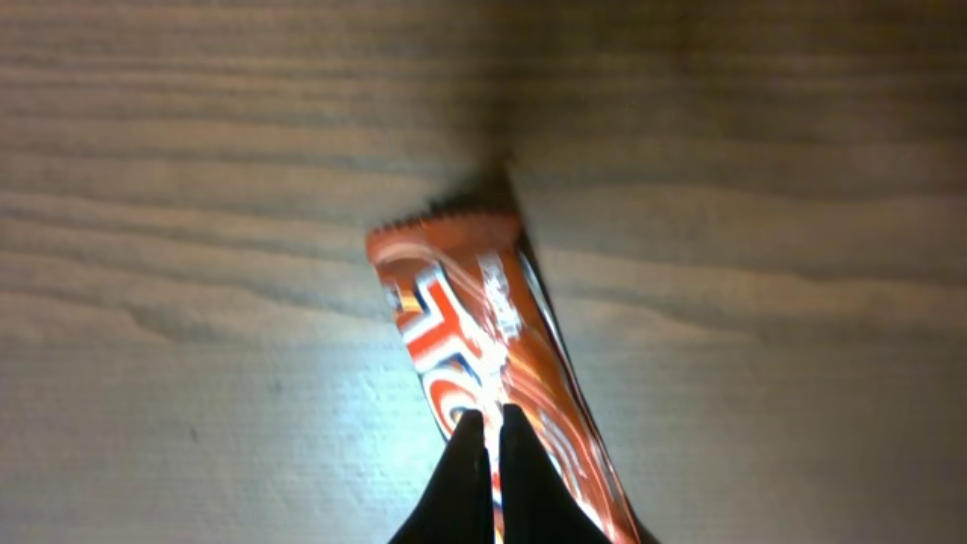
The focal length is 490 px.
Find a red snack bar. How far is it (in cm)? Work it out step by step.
Position in the image: (472, 312)
Edges: (434, 414), (568, 363)
Span in pixels = √((568 − 434)² + (414 − 363)²) = 143 px
Actual span ≈ 4.6 cm
Depth = focal length × actual span / span in pixels = 490 × 4.6 / 143 = 15.8 cm
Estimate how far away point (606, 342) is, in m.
0.165
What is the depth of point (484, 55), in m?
0.146
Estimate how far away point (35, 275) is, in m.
0.167
